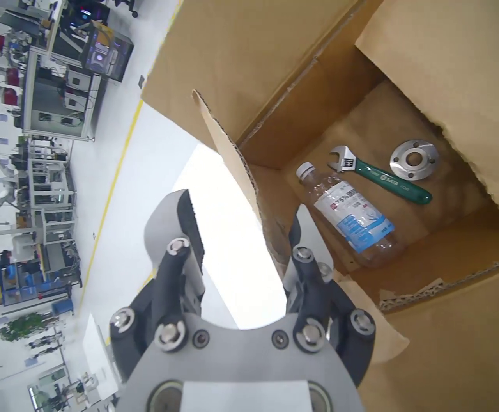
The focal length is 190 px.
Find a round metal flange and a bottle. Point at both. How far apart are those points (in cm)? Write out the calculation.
Round metal flange: pixel (429, 153), depth ≈ 23.8 cm
Bottle: pixel (366, 229), depth ≈ 24.4 cm
Gap across the image ≈ 13.6 cm
Depth gap = 24.4 − 23.8 = 0.6 cm
Straight-line distance = √(gap across the image² + depth gap²) = √(13.6² + 0.6²) = 13.6 cm
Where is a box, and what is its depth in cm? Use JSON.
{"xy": [297, 80], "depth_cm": 19.7}
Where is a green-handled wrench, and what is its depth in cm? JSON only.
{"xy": [395, 185], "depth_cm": 26.4}
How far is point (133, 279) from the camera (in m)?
2.28
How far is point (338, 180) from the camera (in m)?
0.28
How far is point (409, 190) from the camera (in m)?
0.25
